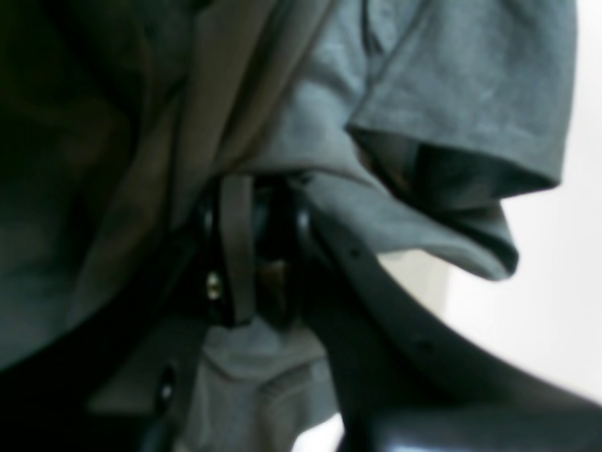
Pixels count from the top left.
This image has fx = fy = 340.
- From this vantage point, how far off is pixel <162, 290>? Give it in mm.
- Roughly 68 mm
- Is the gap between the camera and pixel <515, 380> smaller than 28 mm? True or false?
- False
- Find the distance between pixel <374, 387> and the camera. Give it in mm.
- Roughly 68 mm
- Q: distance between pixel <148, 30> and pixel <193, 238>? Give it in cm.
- Roughly 7.8 cm
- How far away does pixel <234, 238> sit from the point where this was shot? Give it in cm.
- Roughly 9.3 cm
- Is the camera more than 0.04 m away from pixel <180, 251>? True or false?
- True
